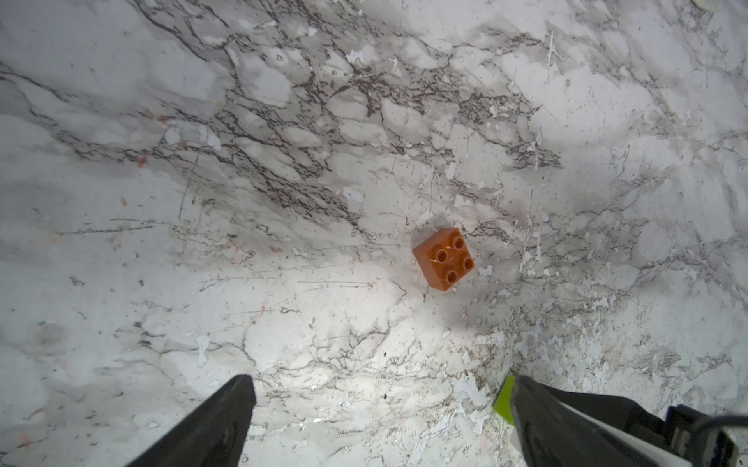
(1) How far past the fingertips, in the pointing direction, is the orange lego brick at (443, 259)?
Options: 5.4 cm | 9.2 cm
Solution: 9.2 cm
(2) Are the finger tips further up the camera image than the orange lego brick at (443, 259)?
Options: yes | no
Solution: no
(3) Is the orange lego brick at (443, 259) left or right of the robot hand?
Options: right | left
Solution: right
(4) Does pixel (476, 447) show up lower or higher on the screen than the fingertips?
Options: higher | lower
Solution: lower
